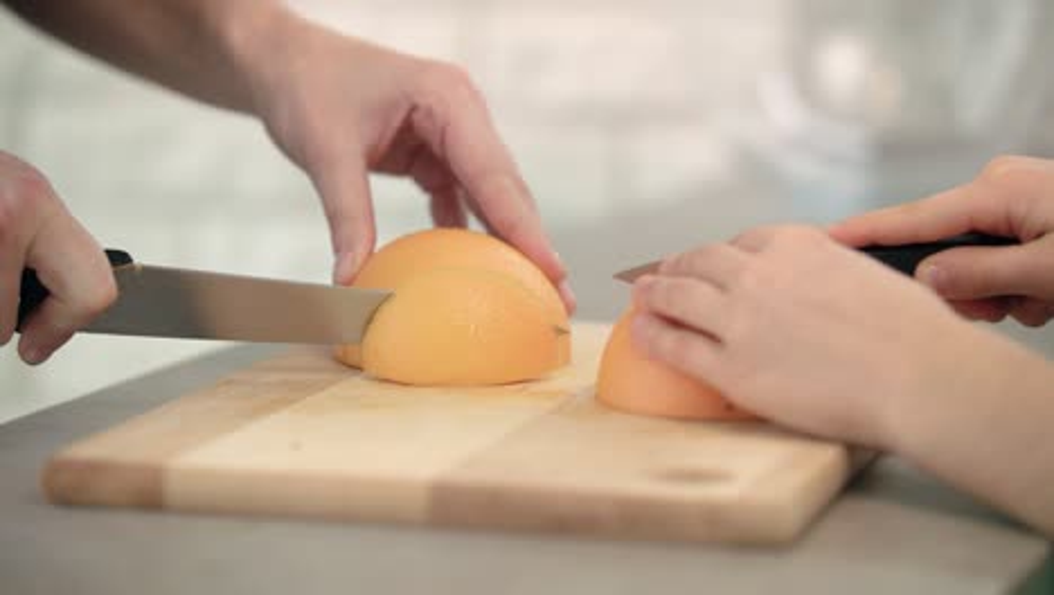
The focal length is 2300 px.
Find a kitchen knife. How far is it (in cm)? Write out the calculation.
Position in the image: (881, 253)
Endpoints: (615, 276), (1012, 240)
Apparent size = √((1012 − 615)² + (276 − 240)²) = 399 px
Actual size ≈ 19.7 cm
Distance from the camera = focal length × actual size ÷ apparent size = 2300 × 19.7 ÷ 399 = 113.6 cm
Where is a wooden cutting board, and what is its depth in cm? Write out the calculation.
Position in the image: (456, 454)
Endpoints: (57, 454), (847, 474)
Apparent size = √((847 − 57)² + (474 − 454)²) = 790 px
Actual size ≈ 34.4 cm
Distance from the camera = focal length × actual size ÷ apparent size = 2300 × 34.4 ÷ 790 = 100.2 cm
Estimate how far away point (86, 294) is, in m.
1.061
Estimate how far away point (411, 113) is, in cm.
137.0
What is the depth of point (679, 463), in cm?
98.2
